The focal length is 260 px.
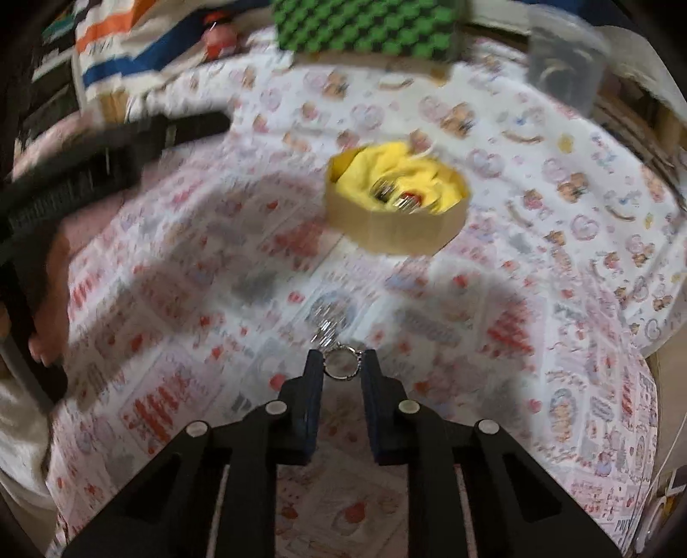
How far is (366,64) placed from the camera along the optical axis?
0.186 meters

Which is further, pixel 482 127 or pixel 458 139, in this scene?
pixel 458 139

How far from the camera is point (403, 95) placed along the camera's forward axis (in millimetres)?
198

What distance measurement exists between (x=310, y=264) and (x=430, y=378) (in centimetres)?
11.3

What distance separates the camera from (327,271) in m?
0.186

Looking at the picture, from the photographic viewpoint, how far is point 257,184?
0.250 metres

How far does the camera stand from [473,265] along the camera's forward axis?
0.191 m

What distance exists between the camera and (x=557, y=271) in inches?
7.44

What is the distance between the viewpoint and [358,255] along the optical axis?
0.644ft

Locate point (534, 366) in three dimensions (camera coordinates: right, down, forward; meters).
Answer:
(0.131, 0.052, 0.138)

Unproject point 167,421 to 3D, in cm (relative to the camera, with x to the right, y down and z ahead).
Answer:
(-10.4, 7.8, 11.7)

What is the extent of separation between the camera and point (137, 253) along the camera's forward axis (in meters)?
0.198

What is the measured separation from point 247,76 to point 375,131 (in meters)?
0.192

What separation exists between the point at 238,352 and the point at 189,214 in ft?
0.544

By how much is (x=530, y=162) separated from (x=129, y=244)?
0.410 metres

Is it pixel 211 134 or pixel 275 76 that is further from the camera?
pixel 275 76

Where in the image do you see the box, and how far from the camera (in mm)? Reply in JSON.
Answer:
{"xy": [395, 232], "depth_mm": 179}

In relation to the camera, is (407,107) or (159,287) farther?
(407,107)
